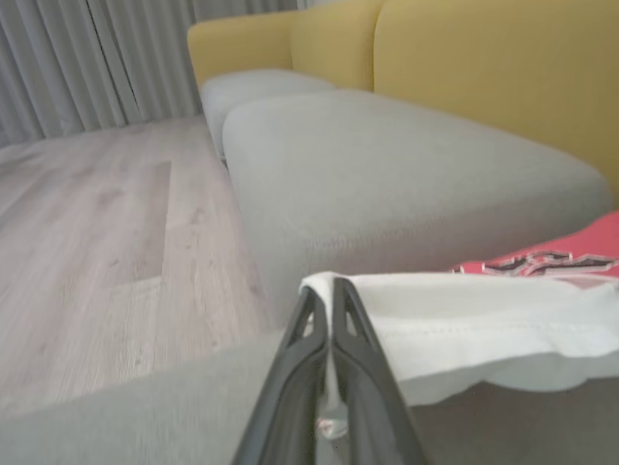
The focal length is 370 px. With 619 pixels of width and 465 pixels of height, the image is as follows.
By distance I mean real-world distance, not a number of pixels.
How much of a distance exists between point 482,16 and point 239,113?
71.8 centimetres

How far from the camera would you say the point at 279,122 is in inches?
37.21

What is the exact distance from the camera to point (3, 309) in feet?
3.197

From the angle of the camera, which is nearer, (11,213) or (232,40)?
(11,213)

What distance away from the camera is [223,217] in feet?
4.394

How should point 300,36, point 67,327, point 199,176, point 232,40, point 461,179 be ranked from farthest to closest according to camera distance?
point 232,40
point 300,36
point 199,176
point 67,327
point 461,179

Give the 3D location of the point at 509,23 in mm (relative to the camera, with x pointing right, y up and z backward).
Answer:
(421, 439, -771)

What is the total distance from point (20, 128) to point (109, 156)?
1.246 m

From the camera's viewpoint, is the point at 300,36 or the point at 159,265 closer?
the point at 159,265

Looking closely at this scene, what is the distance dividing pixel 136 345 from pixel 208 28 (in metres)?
2.287

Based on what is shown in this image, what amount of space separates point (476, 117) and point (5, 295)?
1.355 m

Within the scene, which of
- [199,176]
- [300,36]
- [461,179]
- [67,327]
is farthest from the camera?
[300,36]

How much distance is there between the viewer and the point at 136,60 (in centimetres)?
295.5

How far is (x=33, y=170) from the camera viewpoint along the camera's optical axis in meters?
2.161

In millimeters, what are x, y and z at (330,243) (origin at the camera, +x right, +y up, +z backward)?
(27, -15, -466)

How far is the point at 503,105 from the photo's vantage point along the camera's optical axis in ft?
2.684

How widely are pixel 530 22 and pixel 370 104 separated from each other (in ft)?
1.369

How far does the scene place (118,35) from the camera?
9.376 ft

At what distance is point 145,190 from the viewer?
1.663 m

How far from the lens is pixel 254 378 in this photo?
238 millimetres

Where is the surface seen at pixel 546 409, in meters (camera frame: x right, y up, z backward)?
(0.126, -0.094, -0.181)

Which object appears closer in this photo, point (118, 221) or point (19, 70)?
point (118, 221)

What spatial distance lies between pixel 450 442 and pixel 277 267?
377 mm
